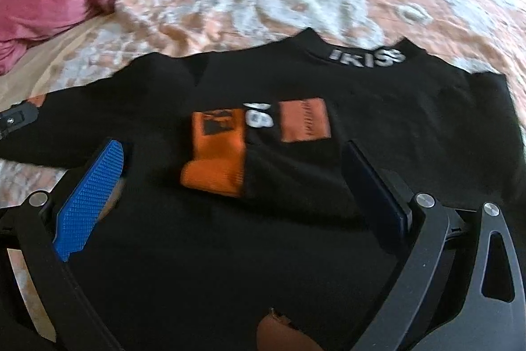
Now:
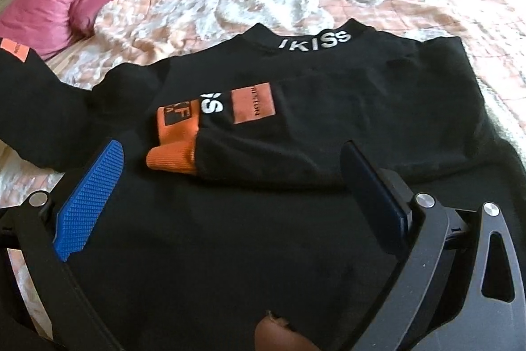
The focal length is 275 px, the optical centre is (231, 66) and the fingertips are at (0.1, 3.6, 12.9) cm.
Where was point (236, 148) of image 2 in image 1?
[284, 173]
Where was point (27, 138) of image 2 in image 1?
[35, 129]
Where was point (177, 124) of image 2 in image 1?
[217, 136]
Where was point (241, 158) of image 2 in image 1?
[291, 185]
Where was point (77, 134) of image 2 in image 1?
[94, 131]
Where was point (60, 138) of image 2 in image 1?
[72, 132]
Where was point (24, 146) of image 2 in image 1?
[30, 138]
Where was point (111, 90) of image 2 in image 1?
[136, 82]
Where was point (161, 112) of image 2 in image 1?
[198, 119]
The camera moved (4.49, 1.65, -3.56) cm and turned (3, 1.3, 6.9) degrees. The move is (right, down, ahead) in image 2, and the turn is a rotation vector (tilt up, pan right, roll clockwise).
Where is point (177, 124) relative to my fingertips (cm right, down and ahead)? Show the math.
Match in image 1: (217, 136)
Lens distortion: small
With the camera's turn undone = (217, 136) rotated by (-3, -1.3, -6.9) degrees = (220, 153)
Parallax in x = 220 - 177 = 43 px
Pixels from centre = 220 - 231 = -11 px
Depth = (focal length * move right - pixels from centre * move ahead) / parallax = (275 * 4.49 - (-11) * (-3.56)) / 43 = (1234.75 - 39.16) / 43 = 1195.59 / 43 = 27.8 cm
Right of the camera: about -5.6 cm
Down from the camera: about 6.1 cm
From the fingertips = (right, down, depth) - fingertips = (-5.6, 6.1, 27.8) - (0.1, 3.6, 12.9) = (-5.7, 2.5, 14.9) cm
Between the fingers? no
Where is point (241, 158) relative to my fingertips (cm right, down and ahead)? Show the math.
Match in image 1: (291, 185)
Lens distortion: too large to triangulate
Depth by eye: about 21.8 cm
Right of the camera: about 0.8 cm
Down from the camera: about 7.6 cm
From the fingertips = (right, down, depth) - fingertips = (0.8, 7.6, 21.8) - (0.1, 3.6, 12.9) = (0.7, 4.0, 8.9) cm
Between the fingers? no
